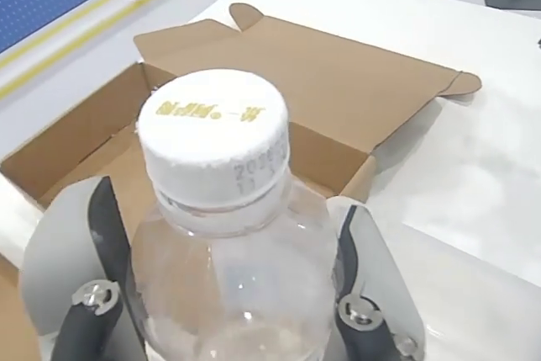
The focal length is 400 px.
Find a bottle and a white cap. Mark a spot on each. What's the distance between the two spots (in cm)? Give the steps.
Bottle: at (233, 258), depth ≈ 9.8 cm
White cap: at (214, 129), depth ≈ 8.4 cm
Offset in the image plane ≈ 2.9 cm
Depth offset = 9.8 − 8.4 = 1.4 cm
Total distance = √(offset in the image plane² + depth offset²) = √(2.9² + 1.4²) = 3.2 cm
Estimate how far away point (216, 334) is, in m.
0.103
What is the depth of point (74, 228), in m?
0.106
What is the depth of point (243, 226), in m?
0.094
